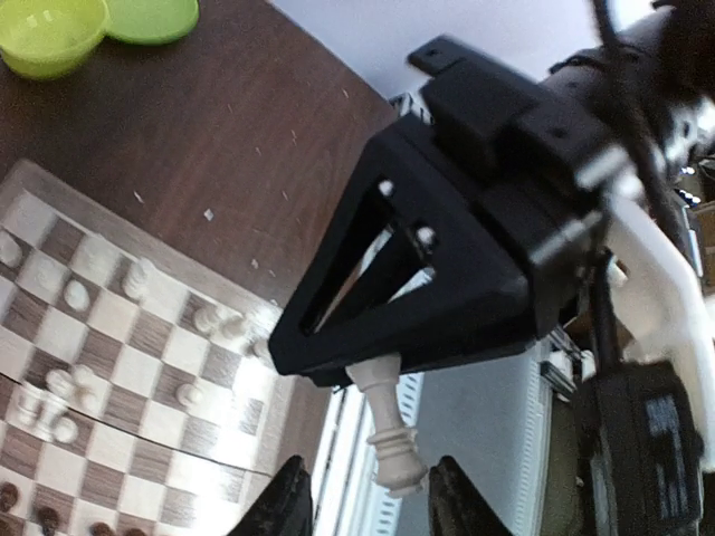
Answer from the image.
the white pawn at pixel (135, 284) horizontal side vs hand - Left
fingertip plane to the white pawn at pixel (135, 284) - 15 cm
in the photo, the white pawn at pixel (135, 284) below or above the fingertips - Above
